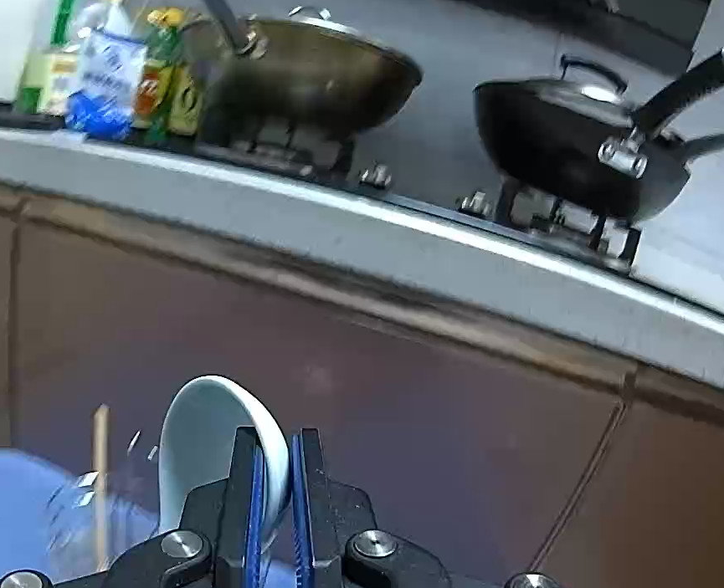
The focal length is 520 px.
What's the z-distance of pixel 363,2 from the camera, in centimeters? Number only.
84.4

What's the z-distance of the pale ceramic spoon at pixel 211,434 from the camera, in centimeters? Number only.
12.9

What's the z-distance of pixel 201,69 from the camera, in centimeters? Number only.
58.8

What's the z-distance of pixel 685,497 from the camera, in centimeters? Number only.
38.6

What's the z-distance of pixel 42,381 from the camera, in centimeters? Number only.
43.7

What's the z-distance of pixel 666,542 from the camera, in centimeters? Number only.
39.8

